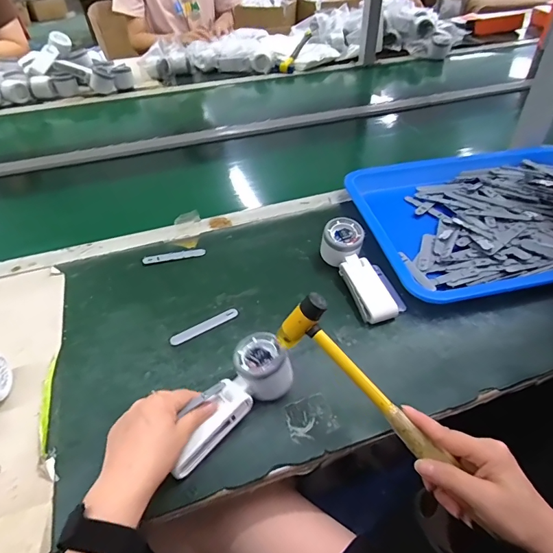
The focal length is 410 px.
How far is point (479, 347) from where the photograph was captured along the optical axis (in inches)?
20.13

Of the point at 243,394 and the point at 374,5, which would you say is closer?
the point at 243,394

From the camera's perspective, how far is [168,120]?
1.60 m

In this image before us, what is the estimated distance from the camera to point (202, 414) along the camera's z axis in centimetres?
40.7

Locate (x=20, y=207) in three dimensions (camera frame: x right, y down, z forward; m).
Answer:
(-1.051, -0.284, 1.677)

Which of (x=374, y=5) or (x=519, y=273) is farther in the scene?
(x=374, y=5)

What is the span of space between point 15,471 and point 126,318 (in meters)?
0.21

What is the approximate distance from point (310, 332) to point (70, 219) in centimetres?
176.8

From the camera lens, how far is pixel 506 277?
0.56 m

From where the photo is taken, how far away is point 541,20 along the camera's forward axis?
158.4 cm

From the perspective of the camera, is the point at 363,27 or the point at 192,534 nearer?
the point at 192,534

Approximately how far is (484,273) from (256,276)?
32.8 centimetres

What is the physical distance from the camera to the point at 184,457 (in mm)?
397

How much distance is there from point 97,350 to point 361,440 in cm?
34.3

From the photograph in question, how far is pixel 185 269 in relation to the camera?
629 mm

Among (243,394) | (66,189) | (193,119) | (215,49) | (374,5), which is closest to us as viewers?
(243,394)

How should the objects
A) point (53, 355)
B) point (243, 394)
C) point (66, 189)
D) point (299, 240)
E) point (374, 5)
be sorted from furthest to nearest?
point (66, 189), point (374, 5), point (299, 240), point (53, 355), point (243, 394)

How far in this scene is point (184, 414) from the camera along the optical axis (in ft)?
1.33

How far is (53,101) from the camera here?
1166mm

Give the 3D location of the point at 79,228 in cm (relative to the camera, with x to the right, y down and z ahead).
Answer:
(-91.2, -22.1, 189.2)

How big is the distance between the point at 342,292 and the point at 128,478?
364mm

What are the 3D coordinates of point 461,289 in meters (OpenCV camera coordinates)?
(0.244, 0.018, 0.537)

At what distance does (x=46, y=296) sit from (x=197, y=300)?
0.22 metres
